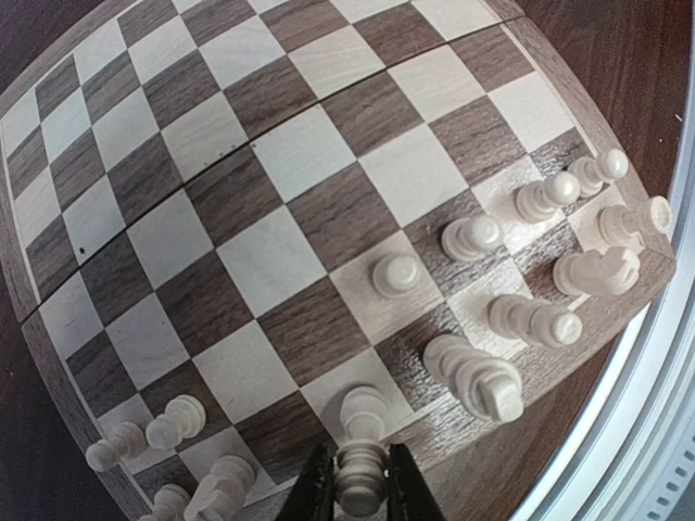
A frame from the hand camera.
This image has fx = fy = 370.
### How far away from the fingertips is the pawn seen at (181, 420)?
About 66 mm.

